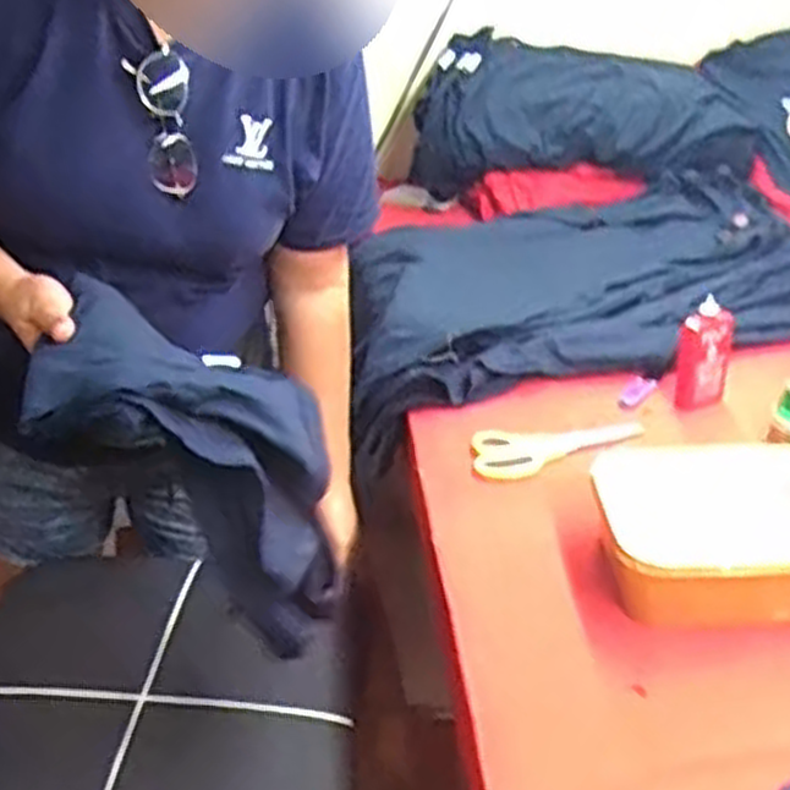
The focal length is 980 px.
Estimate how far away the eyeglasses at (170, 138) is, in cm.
96.5
